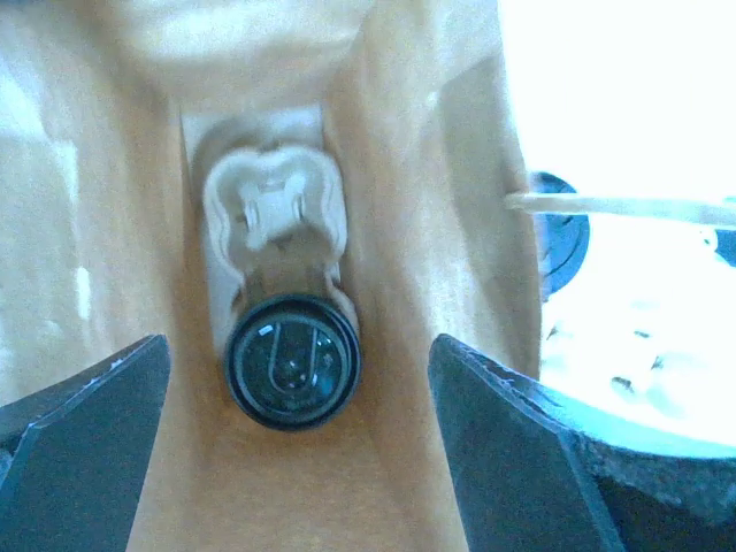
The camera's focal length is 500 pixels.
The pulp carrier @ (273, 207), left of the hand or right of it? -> left
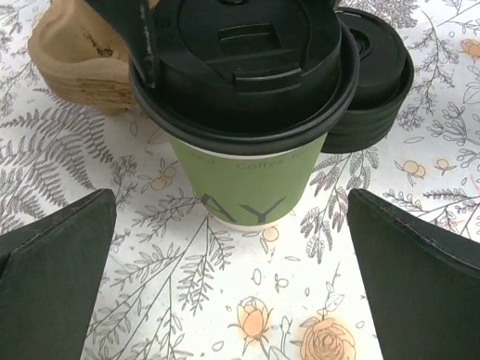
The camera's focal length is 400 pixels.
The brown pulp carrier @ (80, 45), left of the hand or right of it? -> left
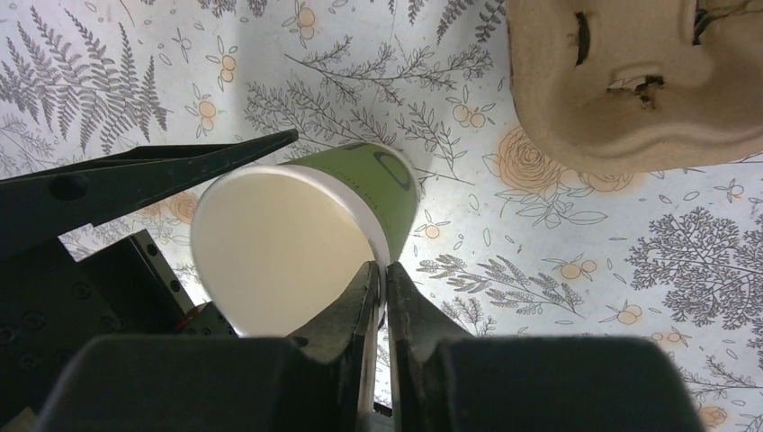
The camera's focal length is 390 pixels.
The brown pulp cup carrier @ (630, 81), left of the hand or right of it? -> right
